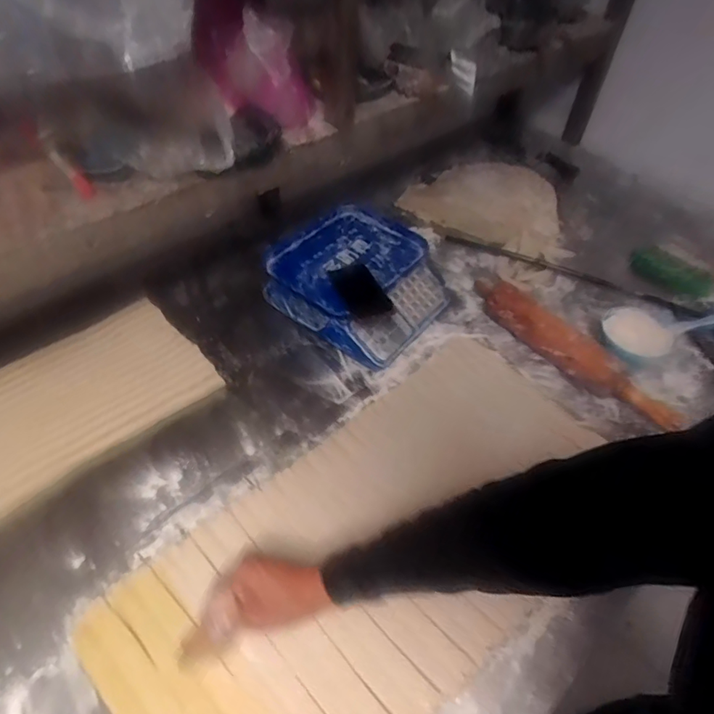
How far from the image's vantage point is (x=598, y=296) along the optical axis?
1.226 m

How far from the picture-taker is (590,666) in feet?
3.231

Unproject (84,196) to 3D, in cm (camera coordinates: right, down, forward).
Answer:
(-38.5, -22.7, 70.8)

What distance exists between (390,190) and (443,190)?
10.19 inches

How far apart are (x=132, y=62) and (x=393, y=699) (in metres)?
0.806

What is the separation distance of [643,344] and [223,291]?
0.905 m

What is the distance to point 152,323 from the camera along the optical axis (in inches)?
38.36

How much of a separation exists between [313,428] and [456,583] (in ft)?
1.453

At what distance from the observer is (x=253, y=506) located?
30.45 inches

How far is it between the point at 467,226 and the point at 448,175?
0.143 meters

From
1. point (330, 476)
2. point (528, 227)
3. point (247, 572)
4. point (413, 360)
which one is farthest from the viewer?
point (528, 227)

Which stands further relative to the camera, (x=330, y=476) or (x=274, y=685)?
(x=330, y=476)

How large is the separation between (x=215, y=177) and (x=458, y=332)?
579 millimetres

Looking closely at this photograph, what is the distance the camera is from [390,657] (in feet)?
2.102

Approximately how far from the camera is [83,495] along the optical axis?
772 millimetres

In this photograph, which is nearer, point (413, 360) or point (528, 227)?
point (413, 360)

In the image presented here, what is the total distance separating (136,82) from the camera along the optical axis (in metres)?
0.679

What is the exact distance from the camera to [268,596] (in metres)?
0.503

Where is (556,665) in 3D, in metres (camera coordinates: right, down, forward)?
(0.261, 0.404, 0.655)

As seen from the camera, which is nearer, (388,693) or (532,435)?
(388,693)

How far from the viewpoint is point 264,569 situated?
509mm

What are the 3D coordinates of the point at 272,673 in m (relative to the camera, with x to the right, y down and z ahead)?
(-0.105, 0.395, 0.624)

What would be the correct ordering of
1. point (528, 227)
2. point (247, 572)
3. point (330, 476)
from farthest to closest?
point (528, 227) → point (330, 476) → point (247, 572)
